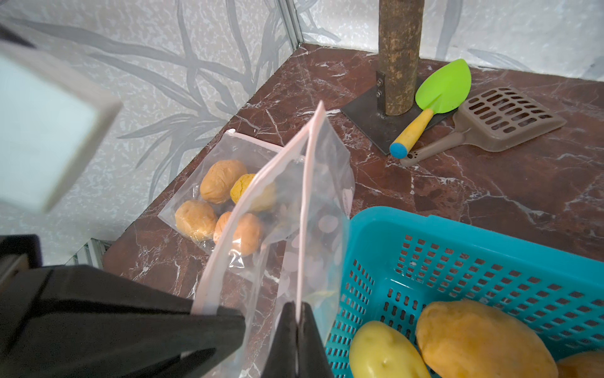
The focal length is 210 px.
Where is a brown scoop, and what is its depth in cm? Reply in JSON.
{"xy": [500, 118], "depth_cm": 29.0}
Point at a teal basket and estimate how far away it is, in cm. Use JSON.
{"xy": [418, 260], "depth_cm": 21.2}
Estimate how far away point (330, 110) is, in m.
0.439
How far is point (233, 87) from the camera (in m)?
0.583
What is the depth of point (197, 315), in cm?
9.8
